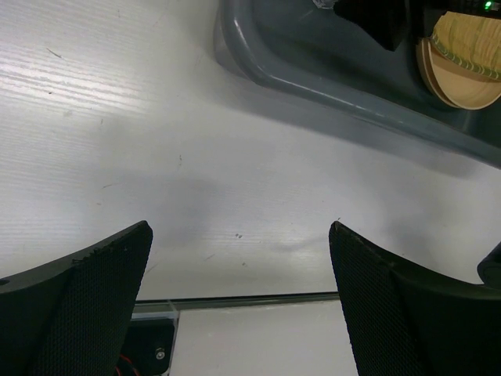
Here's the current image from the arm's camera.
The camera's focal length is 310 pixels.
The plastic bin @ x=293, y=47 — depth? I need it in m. 0.36 m
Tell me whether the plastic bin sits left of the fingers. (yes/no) no
